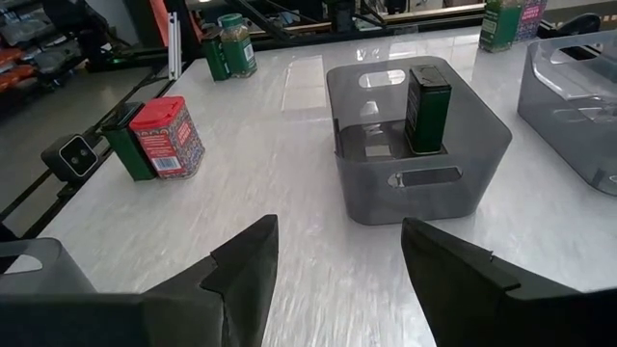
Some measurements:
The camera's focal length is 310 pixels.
Should the end effector go left or right so it's aligned with the red-topped tin seen at [166, 135]? Reply in plain English.
Answer: The red-topped tin seen at [166, 135] is positioned to the gripper's left.
From the wrist camera view, is the black tin seen at [125, 145] on the gripper's left side? True or false?
Answer: True
How far past the fingertips, in the pointing direction, is the red-topped tin seen at [166, 135], in inches? Reply in plain English.
Answer: Measured along the approach axis, the fingertips are short of the red-topped tin seen at [166, 135] by 9.5 inches.
